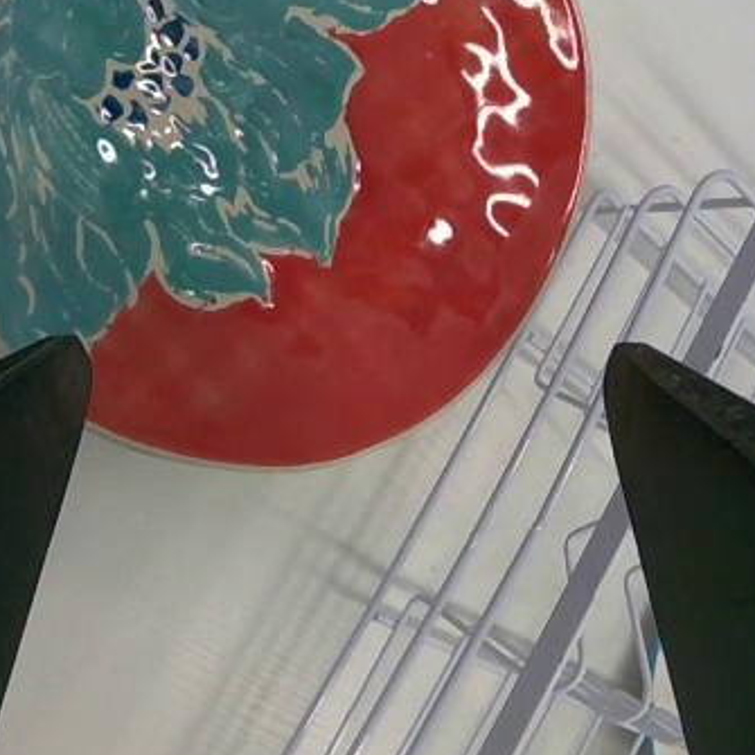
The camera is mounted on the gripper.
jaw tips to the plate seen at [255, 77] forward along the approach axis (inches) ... 5
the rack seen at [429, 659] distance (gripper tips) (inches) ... 9
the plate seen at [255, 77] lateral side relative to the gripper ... left
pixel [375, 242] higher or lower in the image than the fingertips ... higher
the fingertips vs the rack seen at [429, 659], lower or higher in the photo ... higher
